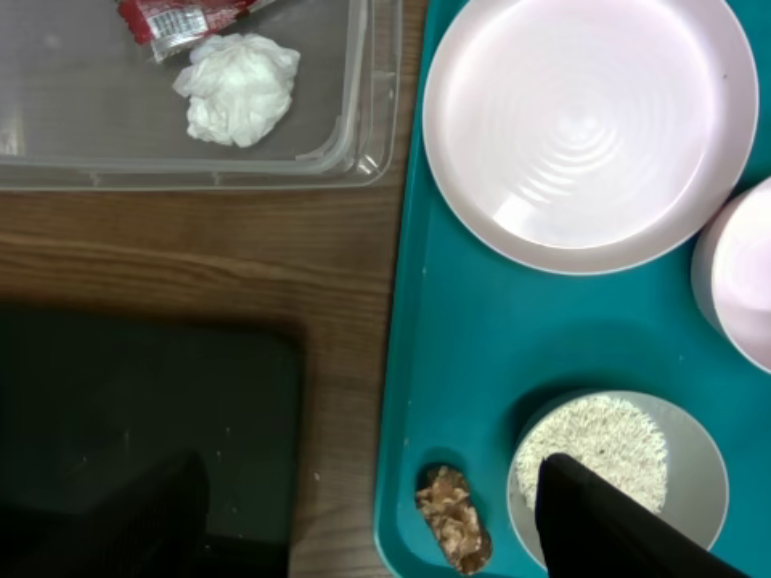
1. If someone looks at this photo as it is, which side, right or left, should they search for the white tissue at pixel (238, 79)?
left
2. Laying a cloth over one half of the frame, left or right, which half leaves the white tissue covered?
left
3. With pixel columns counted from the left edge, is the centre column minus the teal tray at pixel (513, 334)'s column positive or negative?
negative
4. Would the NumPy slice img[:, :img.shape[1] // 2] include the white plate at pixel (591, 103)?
no
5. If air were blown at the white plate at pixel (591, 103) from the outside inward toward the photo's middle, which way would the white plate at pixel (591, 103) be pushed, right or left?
left
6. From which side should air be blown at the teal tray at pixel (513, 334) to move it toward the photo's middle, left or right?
right
